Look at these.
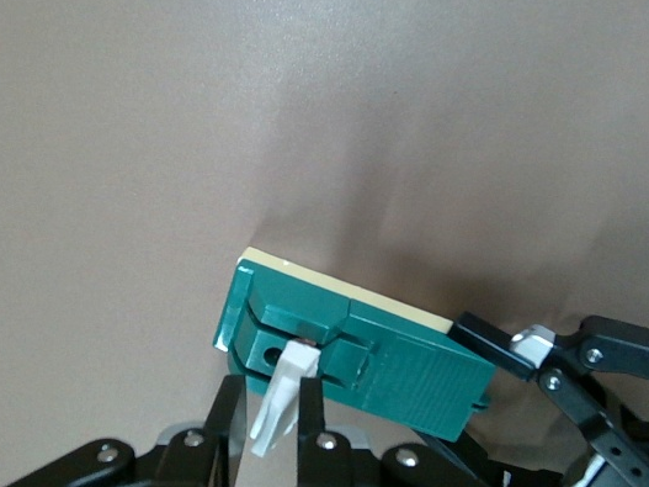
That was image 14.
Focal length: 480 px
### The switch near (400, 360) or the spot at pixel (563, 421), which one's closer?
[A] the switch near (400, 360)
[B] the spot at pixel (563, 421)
[A]

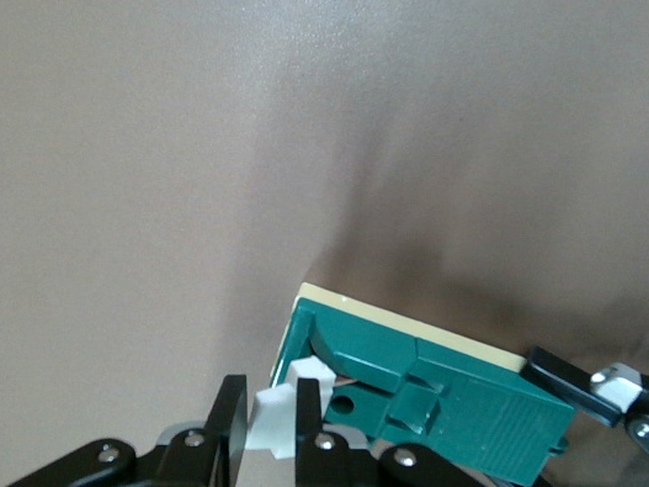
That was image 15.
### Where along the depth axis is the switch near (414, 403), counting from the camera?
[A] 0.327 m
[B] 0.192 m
[B]

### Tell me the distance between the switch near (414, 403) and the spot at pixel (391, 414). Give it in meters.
0.010 m.

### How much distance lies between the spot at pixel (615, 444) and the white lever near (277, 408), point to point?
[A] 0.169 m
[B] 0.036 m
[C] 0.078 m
[A]

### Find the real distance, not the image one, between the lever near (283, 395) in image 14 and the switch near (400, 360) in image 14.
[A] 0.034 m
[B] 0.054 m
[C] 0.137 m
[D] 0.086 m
[B]

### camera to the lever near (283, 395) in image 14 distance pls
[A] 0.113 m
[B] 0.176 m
[B]

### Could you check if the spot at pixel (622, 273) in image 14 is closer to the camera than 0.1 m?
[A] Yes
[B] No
[B]

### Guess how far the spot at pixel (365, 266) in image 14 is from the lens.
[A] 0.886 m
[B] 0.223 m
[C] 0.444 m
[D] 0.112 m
[B]

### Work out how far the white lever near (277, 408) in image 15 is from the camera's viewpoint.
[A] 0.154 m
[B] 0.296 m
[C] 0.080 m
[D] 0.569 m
[A]

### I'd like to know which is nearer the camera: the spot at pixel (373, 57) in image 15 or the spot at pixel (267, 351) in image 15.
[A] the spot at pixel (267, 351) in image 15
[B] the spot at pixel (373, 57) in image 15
[B]

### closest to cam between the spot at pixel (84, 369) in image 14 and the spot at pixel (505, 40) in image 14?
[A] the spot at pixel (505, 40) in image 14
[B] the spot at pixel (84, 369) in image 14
[A]

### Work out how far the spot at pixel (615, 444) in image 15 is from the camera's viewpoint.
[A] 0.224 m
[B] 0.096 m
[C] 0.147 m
[A]

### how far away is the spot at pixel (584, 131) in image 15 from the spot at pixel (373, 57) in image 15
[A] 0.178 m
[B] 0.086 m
[B]

